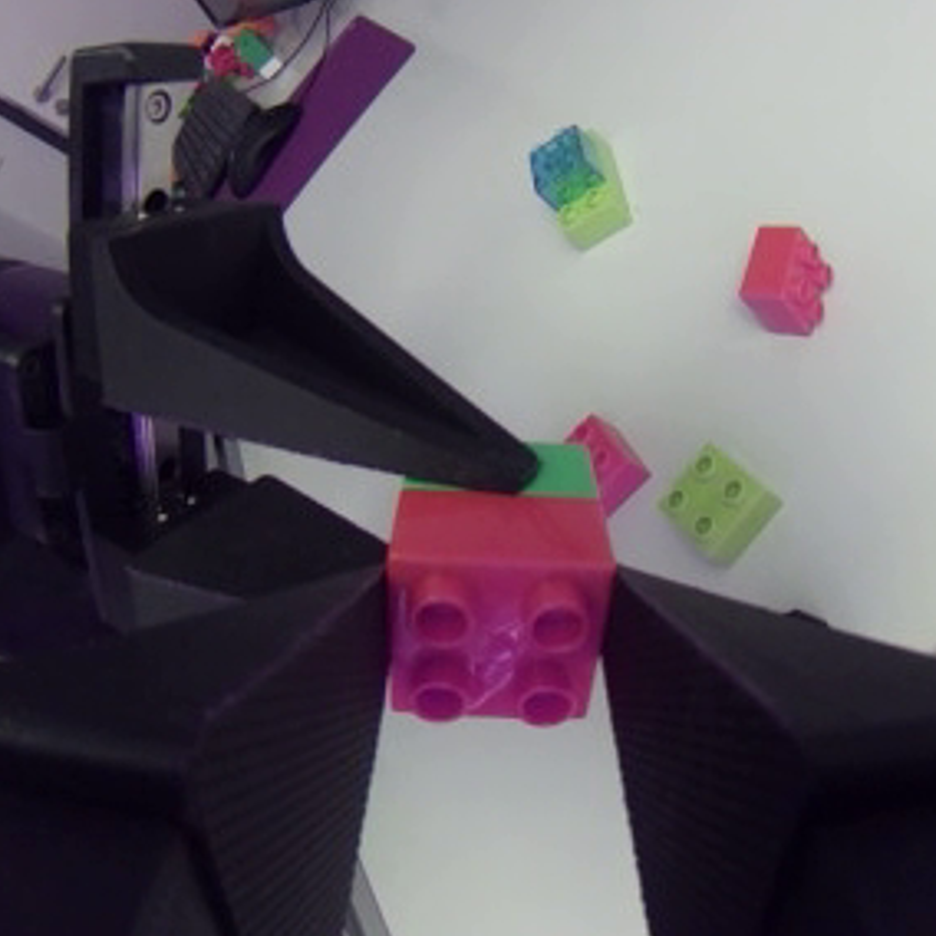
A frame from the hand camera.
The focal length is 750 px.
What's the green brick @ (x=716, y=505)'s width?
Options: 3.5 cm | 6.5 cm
3.5 cm
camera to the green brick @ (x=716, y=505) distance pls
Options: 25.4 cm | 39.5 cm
25.4 cm
